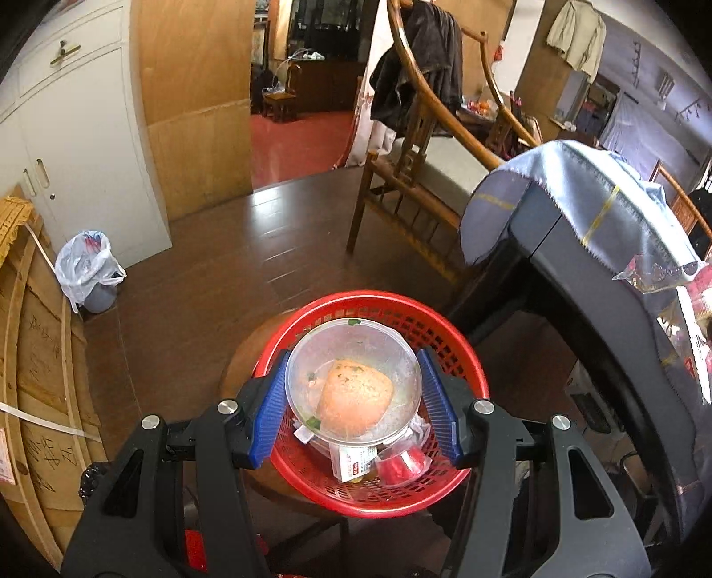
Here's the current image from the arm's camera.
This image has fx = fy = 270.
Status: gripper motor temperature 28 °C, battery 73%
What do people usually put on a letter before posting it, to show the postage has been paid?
A stamp
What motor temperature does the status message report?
28 °C
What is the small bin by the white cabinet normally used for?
It is normally used for collecting rubbish.
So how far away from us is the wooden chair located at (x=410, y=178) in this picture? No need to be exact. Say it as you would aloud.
seven hundred three millimetres
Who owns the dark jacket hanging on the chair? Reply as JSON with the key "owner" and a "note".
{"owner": null, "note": "The photo can't show who owns the jacket."}
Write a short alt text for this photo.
A two-fingered gripper holds a clear round container over a red plastic basket in a room with a dark wooden floor.
